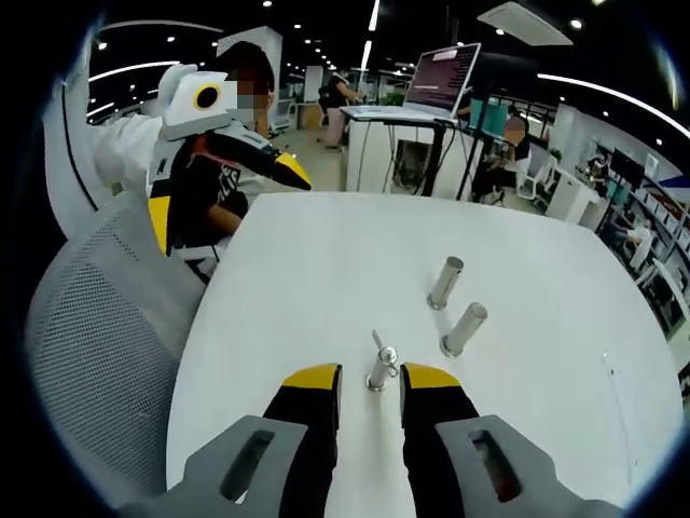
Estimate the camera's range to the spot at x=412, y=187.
roughly 232.4 cm

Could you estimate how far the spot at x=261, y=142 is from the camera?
roughly 20.2 cm

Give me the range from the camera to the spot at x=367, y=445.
roughly 14.3 cm

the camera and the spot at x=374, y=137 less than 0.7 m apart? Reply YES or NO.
NO

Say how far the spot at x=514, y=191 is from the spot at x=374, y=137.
roughly 142.0 cm

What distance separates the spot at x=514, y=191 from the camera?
roughly 176.2 cm

